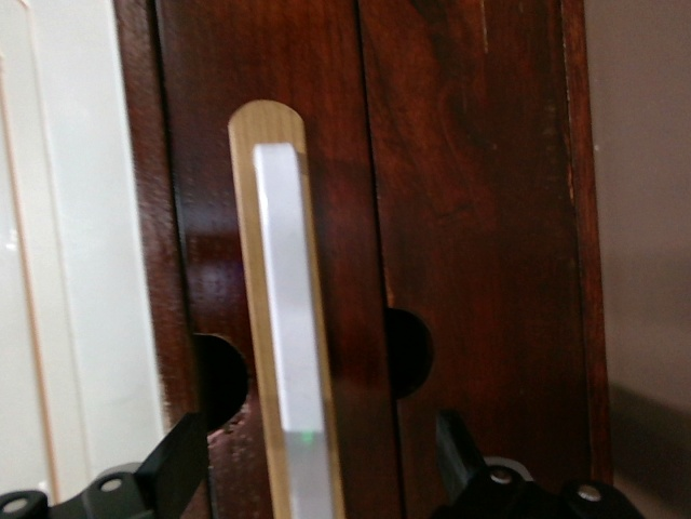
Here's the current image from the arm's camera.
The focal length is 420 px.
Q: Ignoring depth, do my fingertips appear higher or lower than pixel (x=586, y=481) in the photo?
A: In the photo, the fingertips appear higher than pixel (x=586, y=481).
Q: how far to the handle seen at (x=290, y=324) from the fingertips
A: 0.042 metres away.
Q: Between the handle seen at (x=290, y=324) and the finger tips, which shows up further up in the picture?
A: In the picture, the handle seen at (x=290, y=324) appears further up.
